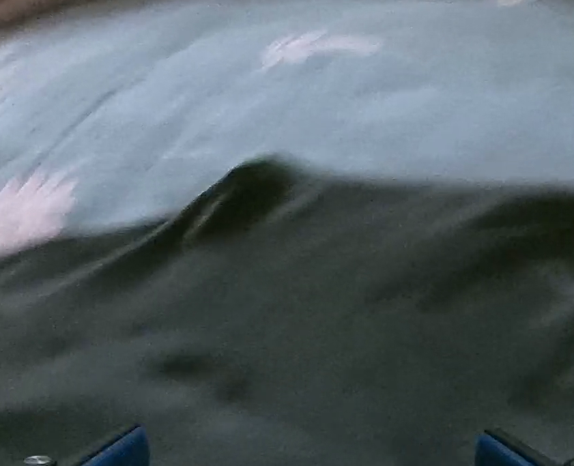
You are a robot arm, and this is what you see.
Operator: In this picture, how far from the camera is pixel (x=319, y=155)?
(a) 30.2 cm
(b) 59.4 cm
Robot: a
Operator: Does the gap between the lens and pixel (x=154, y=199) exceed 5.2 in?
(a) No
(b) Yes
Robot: b
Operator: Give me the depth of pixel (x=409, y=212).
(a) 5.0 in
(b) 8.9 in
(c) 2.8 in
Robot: b
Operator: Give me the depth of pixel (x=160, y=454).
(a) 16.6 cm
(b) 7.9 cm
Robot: a
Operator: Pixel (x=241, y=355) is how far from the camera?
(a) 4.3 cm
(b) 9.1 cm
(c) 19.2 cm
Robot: c
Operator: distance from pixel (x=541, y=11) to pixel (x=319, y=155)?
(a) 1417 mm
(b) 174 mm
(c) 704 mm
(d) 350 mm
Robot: d
